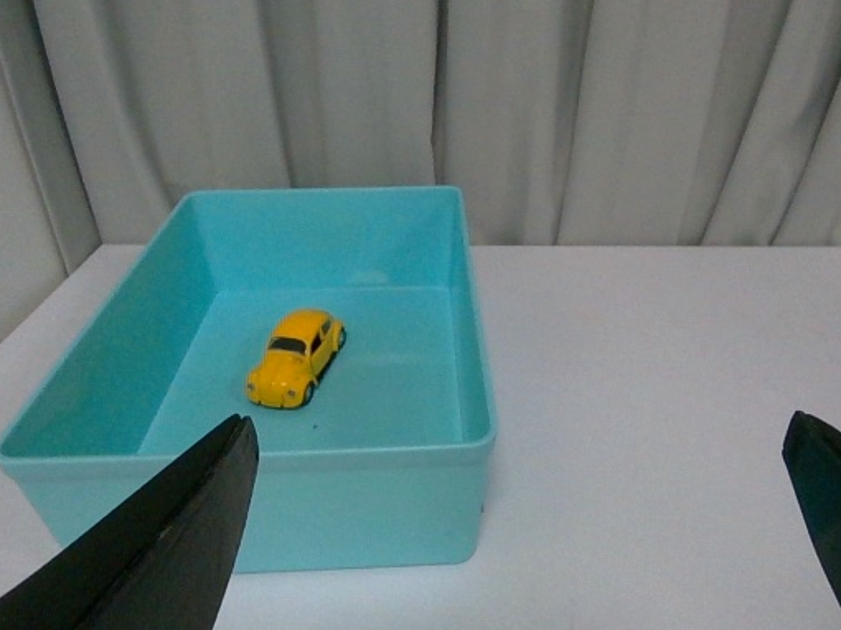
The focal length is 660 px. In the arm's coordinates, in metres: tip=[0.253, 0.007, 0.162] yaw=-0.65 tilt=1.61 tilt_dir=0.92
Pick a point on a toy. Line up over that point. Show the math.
Toy: at (295, 355)
Spot straight below the gripper: below the picture
Gap right in the picture ≈ -0.111 m
Gap up in the picture ≈ 0.303 m
Picture right, in the arm's axes = (cos(yaw), sin(yaw)) = (cos(-0.65), sin(-0.65)) = (0.796, -0.605)
Picture up, in the arm's axes = (-sin(yaw), cos(yaw)) = (0.605, 0.796)
Move = gap right · picture right + gap up · picture up = -0.111 · (0.796, -0.605) + 0.303 · (0.605, 0.796) = (0.095, 0.308) m
Target = tip + move = (0.253, 0.007) + (0.095, 0.308) = (0.348, 0.315) m
Length of the move = √(0.095² + 0.308²) = 0.322 m
Lined up before the move (within 0.02 m)? 0.322 ≥ 0.02, so no
